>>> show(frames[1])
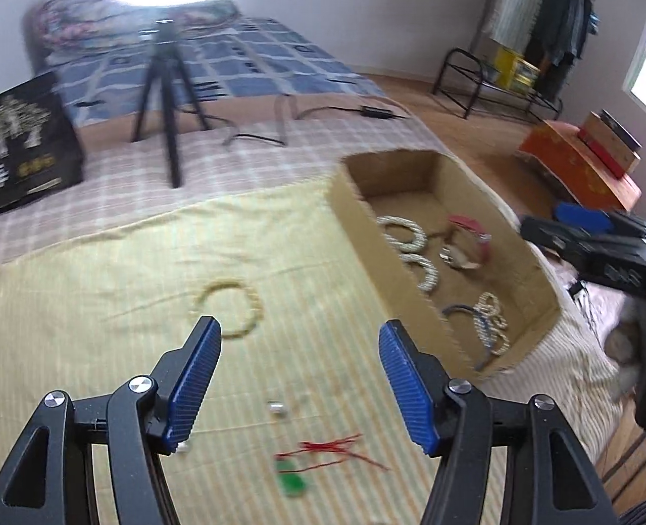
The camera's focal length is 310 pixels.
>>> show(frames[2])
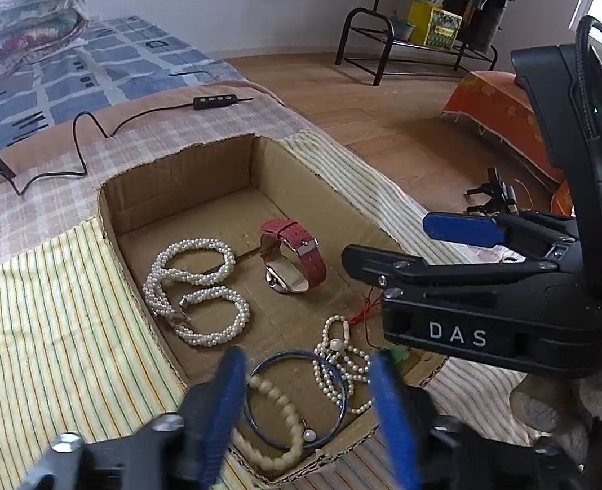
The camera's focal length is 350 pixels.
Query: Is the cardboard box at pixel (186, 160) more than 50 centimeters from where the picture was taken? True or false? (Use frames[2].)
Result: False
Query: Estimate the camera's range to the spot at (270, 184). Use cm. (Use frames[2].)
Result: 34.1 centimeters
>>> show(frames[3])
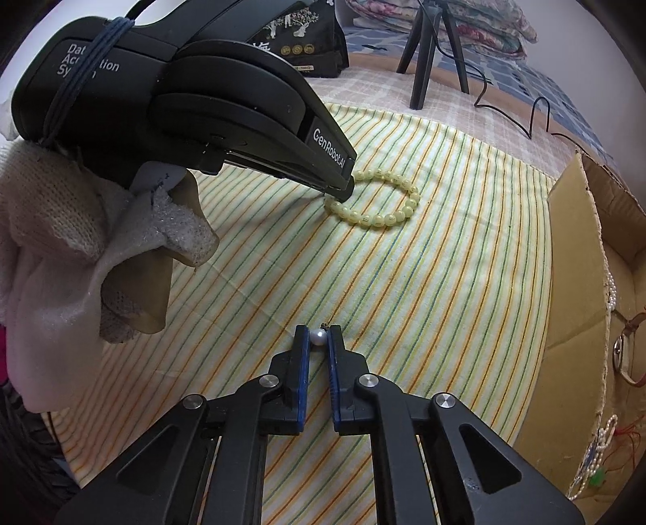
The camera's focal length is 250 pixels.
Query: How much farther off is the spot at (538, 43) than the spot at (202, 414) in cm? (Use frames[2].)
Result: 186.1 centimeters
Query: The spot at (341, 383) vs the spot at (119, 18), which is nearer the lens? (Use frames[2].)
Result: The spot at (341, 383)
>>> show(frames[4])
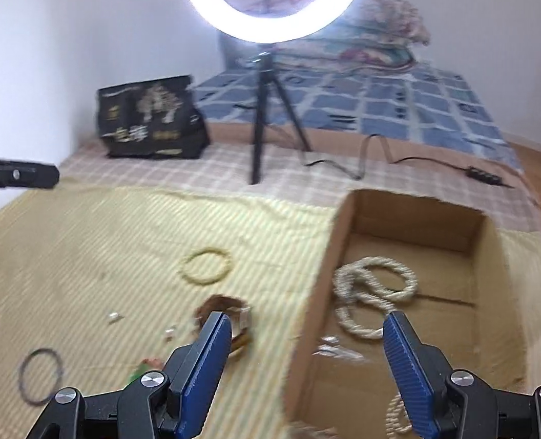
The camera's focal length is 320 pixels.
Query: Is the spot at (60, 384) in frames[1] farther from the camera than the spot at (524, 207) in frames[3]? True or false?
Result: True
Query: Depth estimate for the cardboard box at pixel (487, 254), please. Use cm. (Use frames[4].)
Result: 27.4 centimeters
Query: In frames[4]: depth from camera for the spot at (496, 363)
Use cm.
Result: 19.5 centimeters
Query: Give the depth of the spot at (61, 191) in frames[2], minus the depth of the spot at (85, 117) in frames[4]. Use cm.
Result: -33.7 centimeters
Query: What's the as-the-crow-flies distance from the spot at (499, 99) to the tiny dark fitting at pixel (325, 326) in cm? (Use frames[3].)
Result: 43.4 centimeters
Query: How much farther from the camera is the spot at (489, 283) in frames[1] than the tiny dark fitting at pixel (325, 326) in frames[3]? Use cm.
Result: 20.6 centimeters
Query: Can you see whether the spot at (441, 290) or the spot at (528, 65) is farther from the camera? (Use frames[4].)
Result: The spot at (528, 65)
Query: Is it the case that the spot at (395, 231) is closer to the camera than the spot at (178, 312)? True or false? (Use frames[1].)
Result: False
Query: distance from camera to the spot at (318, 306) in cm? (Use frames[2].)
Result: 27.5 centimeters
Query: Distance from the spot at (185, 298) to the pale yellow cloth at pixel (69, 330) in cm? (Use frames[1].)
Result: 11.5 centimeters
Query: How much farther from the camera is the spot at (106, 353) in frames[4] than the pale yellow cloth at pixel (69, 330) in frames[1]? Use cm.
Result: 6.9 centimeters
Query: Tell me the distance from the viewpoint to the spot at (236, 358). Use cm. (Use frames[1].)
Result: 23.2 centimeters
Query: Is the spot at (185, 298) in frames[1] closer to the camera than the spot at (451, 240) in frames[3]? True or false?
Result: False
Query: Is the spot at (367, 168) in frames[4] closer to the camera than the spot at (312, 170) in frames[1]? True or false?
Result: False
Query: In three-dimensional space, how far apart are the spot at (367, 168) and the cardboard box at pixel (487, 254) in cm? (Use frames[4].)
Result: 26.1 centimeters
